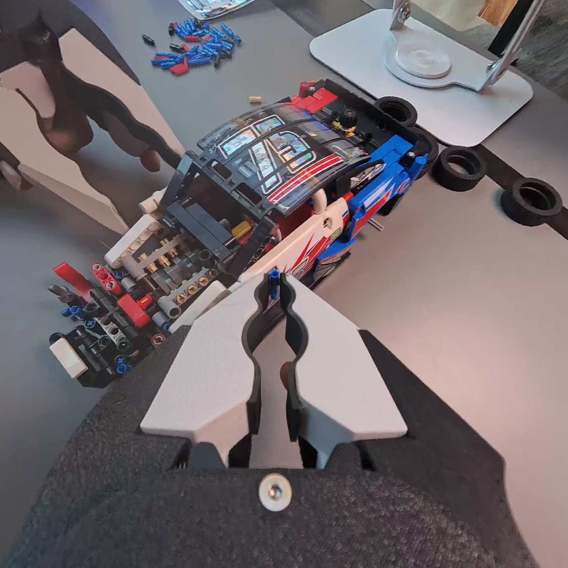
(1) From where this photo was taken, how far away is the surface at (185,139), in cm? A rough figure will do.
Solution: Looks like 26 cm.
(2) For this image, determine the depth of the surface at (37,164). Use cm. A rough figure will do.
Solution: About 15 cm from the camera.
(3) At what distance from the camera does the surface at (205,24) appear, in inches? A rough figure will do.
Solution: Approximately 13 in.
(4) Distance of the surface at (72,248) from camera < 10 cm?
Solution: No
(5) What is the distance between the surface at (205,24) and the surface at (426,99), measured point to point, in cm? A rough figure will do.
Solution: They're about 27 cm apart.
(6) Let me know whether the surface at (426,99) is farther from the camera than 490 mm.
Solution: No
